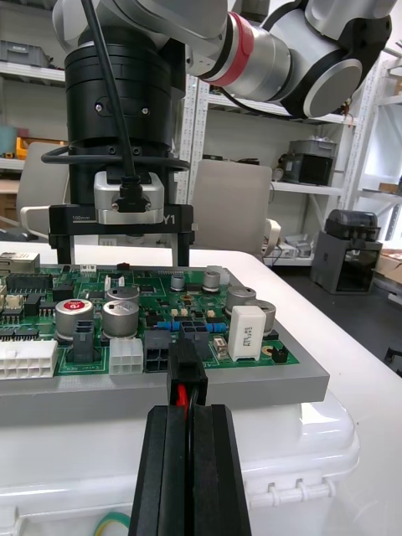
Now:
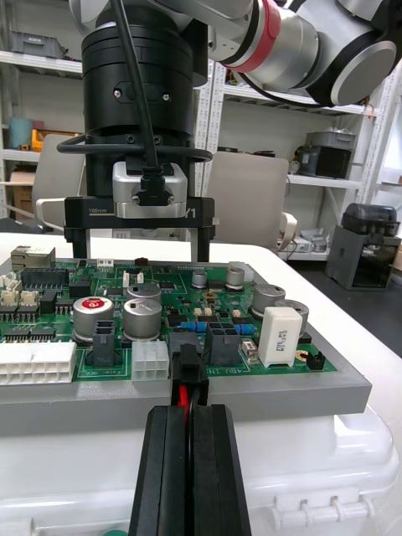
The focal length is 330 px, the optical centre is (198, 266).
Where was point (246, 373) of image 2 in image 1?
[215, 366]
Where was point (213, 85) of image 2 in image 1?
[197, 94]
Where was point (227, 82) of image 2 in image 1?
[211, 92]
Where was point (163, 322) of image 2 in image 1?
[141, 322]
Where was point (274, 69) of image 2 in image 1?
[249, 84]
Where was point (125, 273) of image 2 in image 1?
[107, 277]
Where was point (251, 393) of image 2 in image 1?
[219, 383]
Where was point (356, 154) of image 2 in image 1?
[337, 162]
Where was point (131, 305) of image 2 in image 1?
[110, 306]
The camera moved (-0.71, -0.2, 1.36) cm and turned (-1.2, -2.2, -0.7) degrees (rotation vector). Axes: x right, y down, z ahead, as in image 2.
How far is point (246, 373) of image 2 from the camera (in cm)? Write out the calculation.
Same point in image 1: (215, 366)
Lens distortion: small
With the camera's turn undone = (215, 366) rotated by (1.2, 2.2, 0.7) degrees = (226, 359)
Parallax in x = 226 − 246 = -20 px
Pixels from centre = 226 − 198 = 28 px
Depth = (focal length × move right − pixels from centre × move ahead) ÷ parallax = (330 × (-0.71) − 28 × 1.36) ÷ (-20) = (-234.3 − 38.08) ÷ (-20) = -272.38 ÷ (-20) = 13.6 cm
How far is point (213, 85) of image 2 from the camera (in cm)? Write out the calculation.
Same point in image 1: (197, 94)
Lens distortion: small
With the camera's turn undone = (197, 94) rotated by (1.2, 2.2, 0.7) degrees = (212, 85)
Parallax in x = 212 − 213 = -1 px, too small to triangulate
Depth ≈ 240.0 cm
